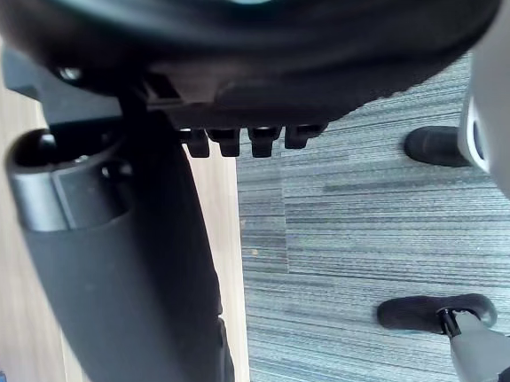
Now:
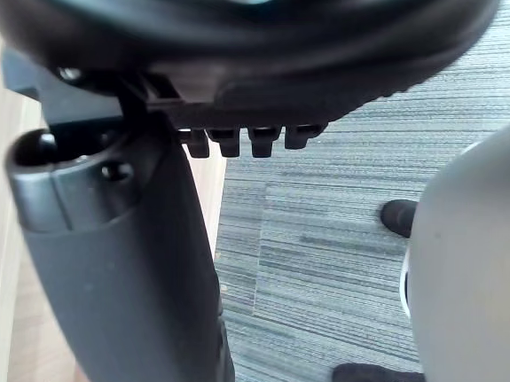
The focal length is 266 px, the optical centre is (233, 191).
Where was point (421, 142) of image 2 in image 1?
hidden
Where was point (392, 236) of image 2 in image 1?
[419, 166]
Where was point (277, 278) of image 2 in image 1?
[306, 233]
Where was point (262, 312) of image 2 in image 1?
[297, 268]
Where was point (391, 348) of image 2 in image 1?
[433, 277]
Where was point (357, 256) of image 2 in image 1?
[386, 194]
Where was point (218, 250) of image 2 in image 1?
[242, 217]
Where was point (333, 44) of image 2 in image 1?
on the gripper
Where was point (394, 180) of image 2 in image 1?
[413, 108]
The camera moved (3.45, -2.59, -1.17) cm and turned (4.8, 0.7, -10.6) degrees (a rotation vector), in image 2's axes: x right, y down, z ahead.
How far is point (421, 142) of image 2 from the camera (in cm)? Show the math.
Match in image 1: hidden, so can't triangulate
Depth ≈ 50.9 cm
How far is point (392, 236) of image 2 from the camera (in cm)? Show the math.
Match in image 1: (419, 166)
Lens distortion: small
With the camera's turn undone = (419, 166) rotated by (-4.8, -0.7, 10.6) degrees = (414, 222)
Parallax in x = 414 - 392 = 22 px
Pixels from centre = 414 - 233 = 181 px
Depth = (focal length * move right - pixels from centre * move ahead) / parallax = (266 * 3.45 - 181 * (-1.17)) / 22 = (917.7 - (-211.77)) / 22 = 1129.47 / 22 = 51.3 cm
